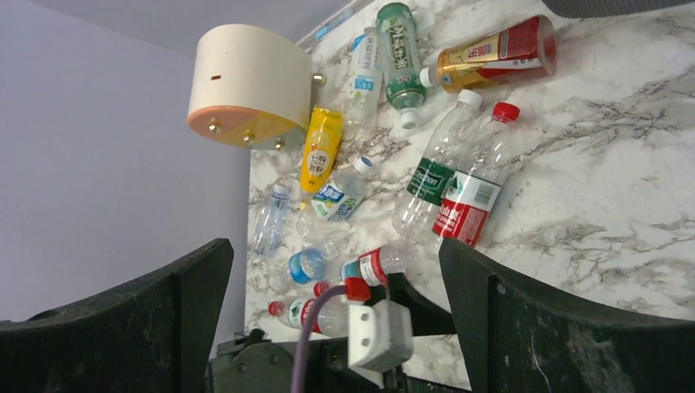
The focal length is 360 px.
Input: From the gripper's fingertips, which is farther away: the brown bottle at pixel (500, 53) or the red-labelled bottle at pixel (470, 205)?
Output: The brown bottle
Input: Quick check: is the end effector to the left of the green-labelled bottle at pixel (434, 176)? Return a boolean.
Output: True
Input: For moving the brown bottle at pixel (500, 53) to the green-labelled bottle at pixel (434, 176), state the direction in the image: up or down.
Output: Down
